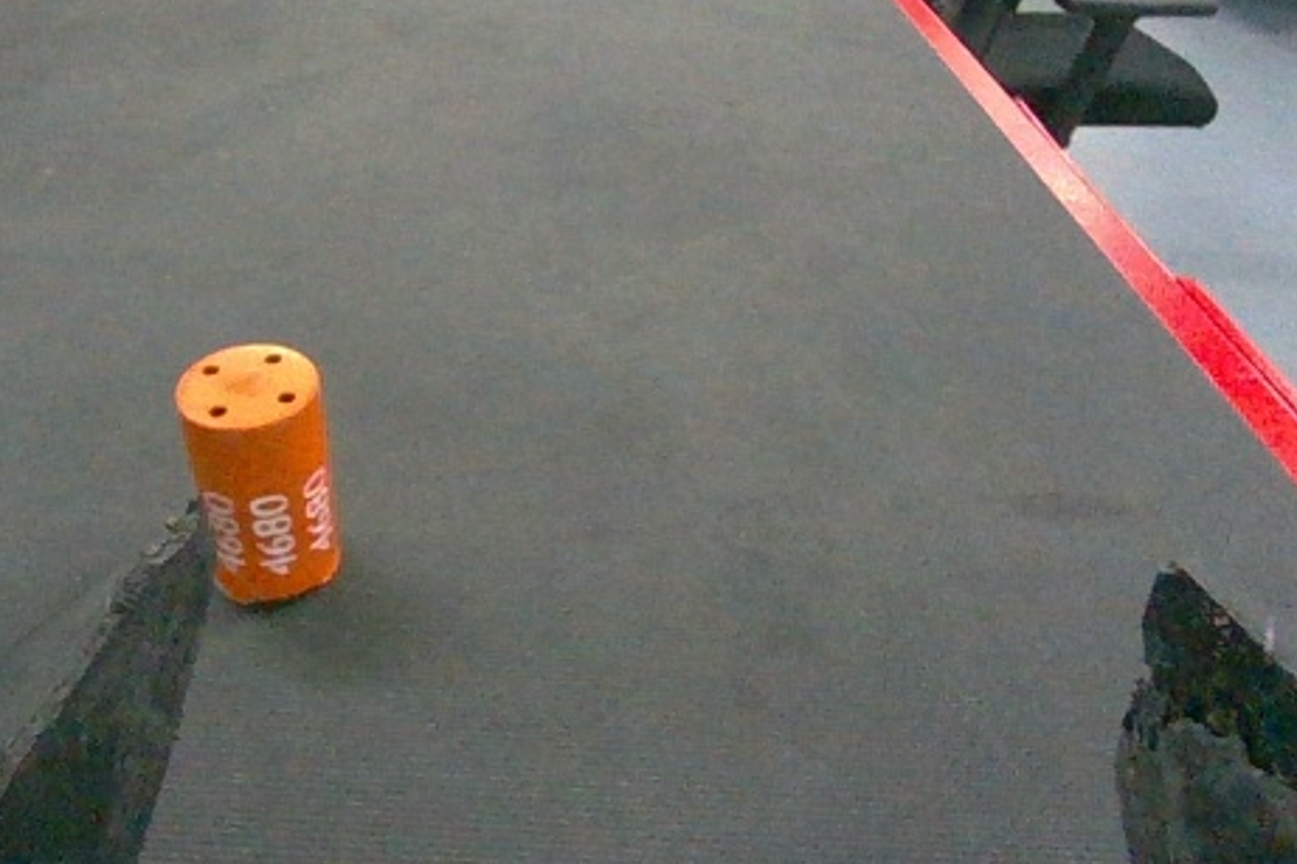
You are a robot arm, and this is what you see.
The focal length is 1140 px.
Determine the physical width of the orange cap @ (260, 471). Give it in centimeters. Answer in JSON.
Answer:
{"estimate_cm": 4.3}
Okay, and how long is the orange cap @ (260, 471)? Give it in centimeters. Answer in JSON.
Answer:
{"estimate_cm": 8.7}
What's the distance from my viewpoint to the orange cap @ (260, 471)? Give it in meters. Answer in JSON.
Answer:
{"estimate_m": 0.348}
